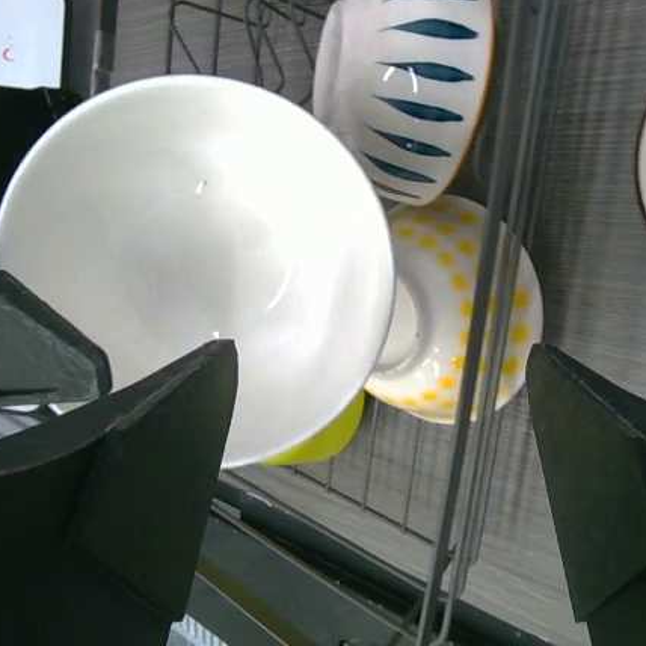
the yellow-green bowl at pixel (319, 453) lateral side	Left
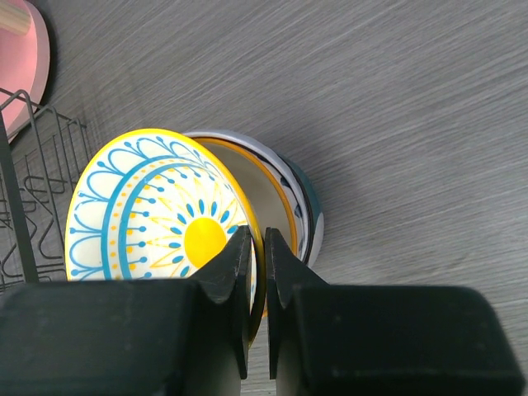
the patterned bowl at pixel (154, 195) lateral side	Left
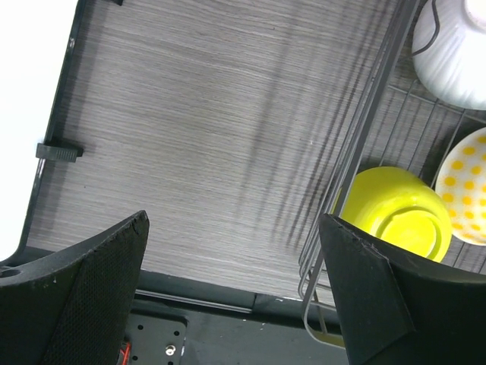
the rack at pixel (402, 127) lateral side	Right
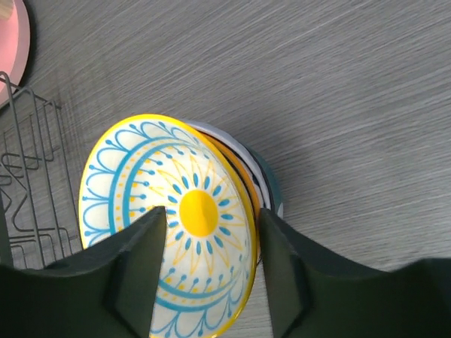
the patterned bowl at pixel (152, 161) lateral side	Left
